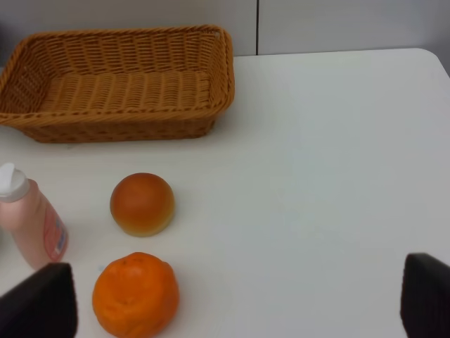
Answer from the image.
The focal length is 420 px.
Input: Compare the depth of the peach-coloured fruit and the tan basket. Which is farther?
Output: The tan basket.
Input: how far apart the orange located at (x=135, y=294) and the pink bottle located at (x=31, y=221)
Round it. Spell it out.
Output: Five inches.
